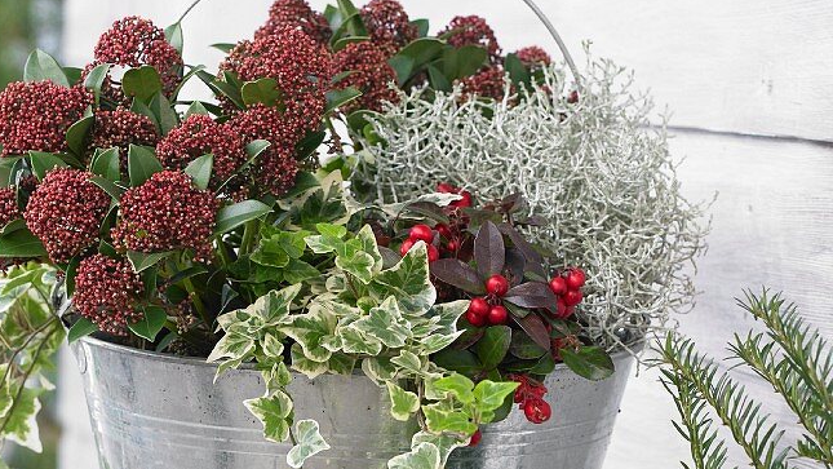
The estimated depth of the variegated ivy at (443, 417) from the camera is 137 cm.
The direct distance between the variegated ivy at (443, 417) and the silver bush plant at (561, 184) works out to 19 cm.
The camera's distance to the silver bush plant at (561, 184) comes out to 148 cm.
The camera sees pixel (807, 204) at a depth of 168 cm.
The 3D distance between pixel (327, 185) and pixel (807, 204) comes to 36 cm.
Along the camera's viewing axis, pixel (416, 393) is 140 cm out.
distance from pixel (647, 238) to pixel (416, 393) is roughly 19 cm
